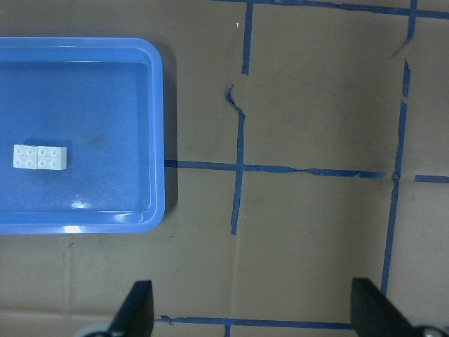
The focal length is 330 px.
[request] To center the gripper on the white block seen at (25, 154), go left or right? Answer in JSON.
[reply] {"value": "left"}
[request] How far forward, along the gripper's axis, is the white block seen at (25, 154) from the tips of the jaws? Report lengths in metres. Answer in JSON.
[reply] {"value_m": 0.299}
